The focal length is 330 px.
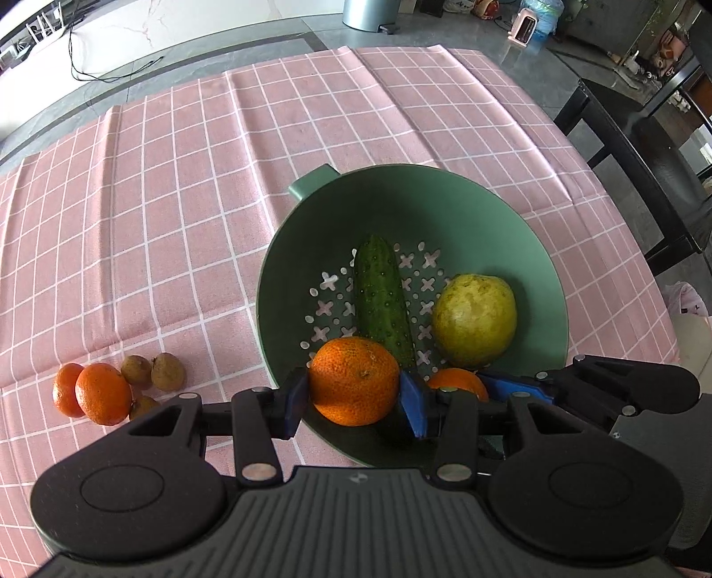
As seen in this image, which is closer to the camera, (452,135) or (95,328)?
(95,328)

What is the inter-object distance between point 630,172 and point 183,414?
72.8cm

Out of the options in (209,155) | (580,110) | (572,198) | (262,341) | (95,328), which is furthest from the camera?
(580,110)

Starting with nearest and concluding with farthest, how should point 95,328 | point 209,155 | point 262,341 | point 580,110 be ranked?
point 262,341
point 95,328
point 209,155
point 580,110

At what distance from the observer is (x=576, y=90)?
0.474m

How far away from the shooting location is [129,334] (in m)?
0.225

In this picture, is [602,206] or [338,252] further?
[602,206]

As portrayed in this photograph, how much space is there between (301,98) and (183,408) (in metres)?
0.370

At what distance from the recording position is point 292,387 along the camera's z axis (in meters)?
0.119

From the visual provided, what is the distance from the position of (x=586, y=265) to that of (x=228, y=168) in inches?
15.50

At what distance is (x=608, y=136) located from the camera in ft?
1.496

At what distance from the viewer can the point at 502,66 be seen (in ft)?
3.932

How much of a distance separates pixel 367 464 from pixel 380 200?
17.4cm

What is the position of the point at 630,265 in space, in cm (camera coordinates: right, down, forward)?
(35.7, -4.2, 32.4)

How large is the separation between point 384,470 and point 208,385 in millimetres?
202

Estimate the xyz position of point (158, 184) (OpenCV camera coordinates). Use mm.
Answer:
(-199, -113, 277)

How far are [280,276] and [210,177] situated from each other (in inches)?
6.65

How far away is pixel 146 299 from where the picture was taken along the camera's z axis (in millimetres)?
236

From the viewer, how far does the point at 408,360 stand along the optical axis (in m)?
0.204

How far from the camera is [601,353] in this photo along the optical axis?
0.276 meters

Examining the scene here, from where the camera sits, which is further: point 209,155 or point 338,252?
point 209,155

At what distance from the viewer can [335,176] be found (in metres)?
0.200

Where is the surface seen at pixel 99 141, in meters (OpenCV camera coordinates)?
(-0.324, -0.197, 0.288)
